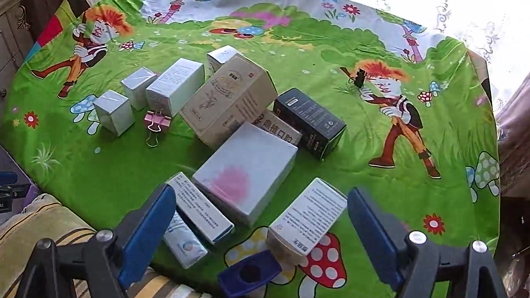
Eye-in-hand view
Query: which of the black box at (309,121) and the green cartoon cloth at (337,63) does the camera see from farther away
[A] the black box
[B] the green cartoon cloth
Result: B
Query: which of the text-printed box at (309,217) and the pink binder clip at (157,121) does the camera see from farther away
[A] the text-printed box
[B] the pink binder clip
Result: B
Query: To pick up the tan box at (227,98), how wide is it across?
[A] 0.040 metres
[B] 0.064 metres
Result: B
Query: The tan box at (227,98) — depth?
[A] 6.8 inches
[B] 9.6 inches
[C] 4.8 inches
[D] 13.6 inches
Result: B
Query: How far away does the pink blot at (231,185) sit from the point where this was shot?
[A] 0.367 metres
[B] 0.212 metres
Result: B
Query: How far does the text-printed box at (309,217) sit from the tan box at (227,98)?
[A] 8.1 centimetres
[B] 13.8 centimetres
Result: B
